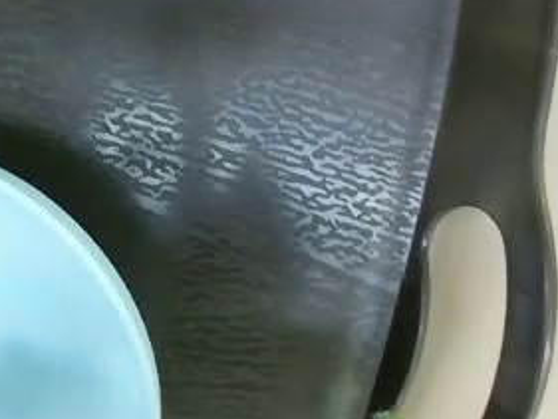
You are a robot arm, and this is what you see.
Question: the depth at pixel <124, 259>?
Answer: 18.6 centimetres

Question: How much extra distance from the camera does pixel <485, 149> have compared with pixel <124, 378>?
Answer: 4.0 centimetres

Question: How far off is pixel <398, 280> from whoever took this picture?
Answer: 19.4 centimetres

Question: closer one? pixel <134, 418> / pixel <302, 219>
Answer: Pixel <134, 418>

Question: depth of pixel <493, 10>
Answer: 17.6 centimetres

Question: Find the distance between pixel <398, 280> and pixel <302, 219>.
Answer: 3.1 centimetres

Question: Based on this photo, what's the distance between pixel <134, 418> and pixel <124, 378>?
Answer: 0.8 centimetres

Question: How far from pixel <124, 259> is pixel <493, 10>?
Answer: 11.6 centimetres

